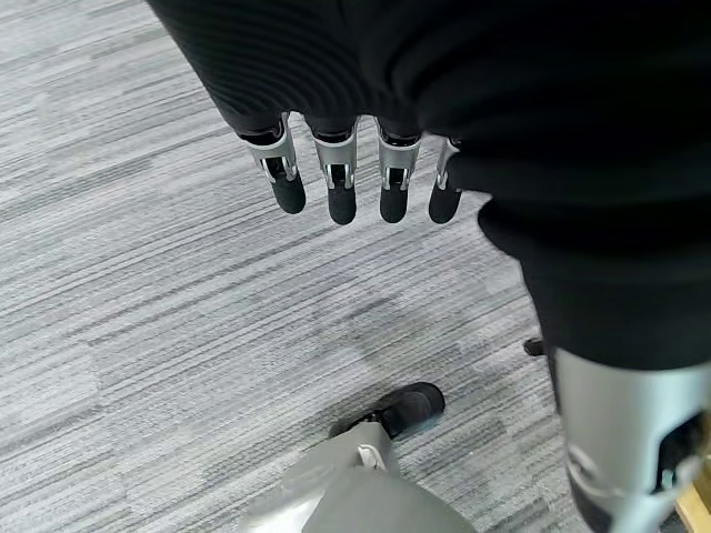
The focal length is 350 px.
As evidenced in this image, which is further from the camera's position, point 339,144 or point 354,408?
point 354,408

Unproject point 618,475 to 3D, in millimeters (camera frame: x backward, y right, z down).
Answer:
(-90, 66, 49)

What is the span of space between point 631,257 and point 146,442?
620 mm

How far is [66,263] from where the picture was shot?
566 millimetres

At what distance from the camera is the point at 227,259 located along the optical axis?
0.571 meters

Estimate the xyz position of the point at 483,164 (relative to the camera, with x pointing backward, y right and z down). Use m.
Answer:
(-0.061, 0.021, -0.021)

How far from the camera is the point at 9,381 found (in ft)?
1.714

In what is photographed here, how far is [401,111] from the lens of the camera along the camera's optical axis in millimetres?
72

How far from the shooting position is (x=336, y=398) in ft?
1.716

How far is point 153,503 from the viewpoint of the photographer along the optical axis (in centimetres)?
48.9

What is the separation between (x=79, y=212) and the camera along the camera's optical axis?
588 mm

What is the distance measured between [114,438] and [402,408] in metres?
0.420

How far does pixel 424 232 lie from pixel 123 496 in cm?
59.7

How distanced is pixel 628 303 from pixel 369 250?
0.518 metres

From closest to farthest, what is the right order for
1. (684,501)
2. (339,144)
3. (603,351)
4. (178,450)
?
1. (603,351)
2. (339,144)
3. (684,501)
4. (178,450)

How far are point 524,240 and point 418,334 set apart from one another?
1.616 ft

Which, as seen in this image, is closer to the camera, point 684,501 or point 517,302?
point 684,501

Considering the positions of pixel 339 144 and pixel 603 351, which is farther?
pixel 339 144

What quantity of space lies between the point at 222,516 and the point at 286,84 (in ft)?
1.905

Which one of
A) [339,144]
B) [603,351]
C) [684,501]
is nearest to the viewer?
[603,351]

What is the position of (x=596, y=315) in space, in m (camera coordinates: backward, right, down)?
(-0.069, 0.046, 0.006)

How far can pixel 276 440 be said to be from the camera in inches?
20.04

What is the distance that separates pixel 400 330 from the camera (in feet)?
1.796
